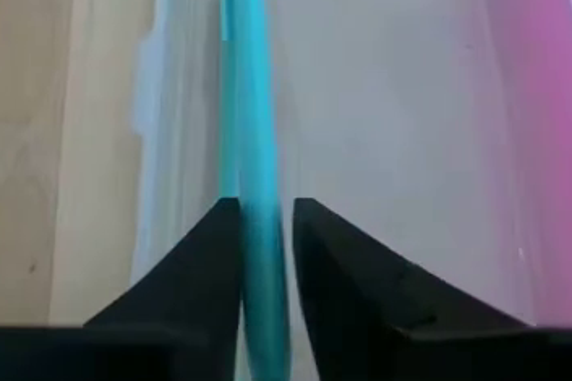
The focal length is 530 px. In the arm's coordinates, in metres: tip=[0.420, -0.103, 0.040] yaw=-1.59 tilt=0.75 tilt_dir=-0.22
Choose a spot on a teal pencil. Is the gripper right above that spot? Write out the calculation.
Teal pencil: pixel (245, 111)
Where the gripper would land: (265, 216)
Gap right in the picture ≈ -0.004 m
Gap up in the picture ≈ 0.023 m
Picture right, in the arm's axes = (cos(yaw), sin(yaw)) = (cos(-1.59), sin(-1.59)) = (-0.019, -1.000)
Picture up, in the arm's axes = (-sin(yaw), cos(yaw)) = (1.000, -0.019)
Move = gap right × picture right + gap up × picture up = -0.004 × (-0.019, -1.000) + 0.023 × (1.000, -0.019) = (0.023, 0.004) m
Target = tip + move = (0.420, -0.103) + (0.023, 0.004) = (0.443, -0.099) m
Distance to move = √(0.023² + 0.004²) = 0.023 m
Lined up (within 0.02 m)? 0.023 ≥ 0.02, so no
